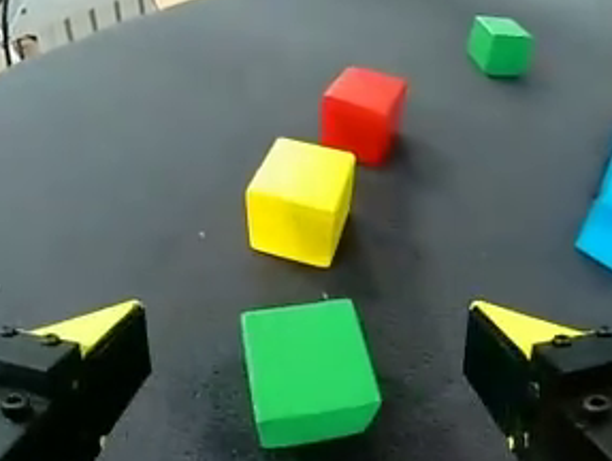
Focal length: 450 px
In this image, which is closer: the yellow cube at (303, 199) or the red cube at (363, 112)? the yellow cube
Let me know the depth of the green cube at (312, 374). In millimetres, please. 101 mm
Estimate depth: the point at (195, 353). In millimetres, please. 135 mm
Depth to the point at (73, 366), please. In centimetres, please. 7.4 cm
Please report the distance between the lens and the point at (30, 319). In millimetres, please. 136 mm
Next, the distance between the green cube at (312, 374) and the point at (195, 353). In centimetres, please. 5.0 cm
